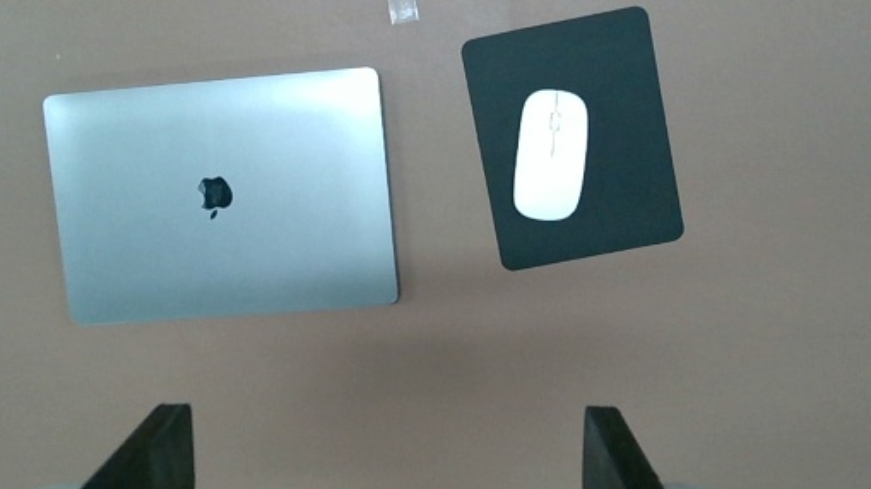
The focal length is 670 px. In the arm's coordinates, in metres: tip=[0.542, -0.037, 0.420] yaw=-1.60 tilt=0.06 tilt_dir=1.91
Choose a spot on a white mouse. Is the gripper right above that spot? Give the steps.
White mouse: pixel (550, 171)
Going straight down, the gripper lands at: (449, 188)
Error right in the picture ≈ 0.089 m
Error up in the picture ≈ 0.013 m
Picture right, in the arm's axes = (cos(yaw), sin(yaw)) = (cos(-1.60), sin(-1.60)) = (-0.029, -1.000)
Picture up, in the arm's axes = (-sin(yaw), cos(yaw)) = (1.000, -0.029)
Move = error right · picture right + error up · picture up = 0.089 · (-0.029, -1.000) + 0.013 · (1.000, -0.029) = (0.010, -0.089) m
Target = tip + move = (0.542, -0.037) + (0.010, -0.089) = (0.552, -0.126) m
Length of the move = √(0.010² + (-0.089)²) = 0.090 m
Lined up (within 0.02 m)? 0.090 ≥ 0.02, so no
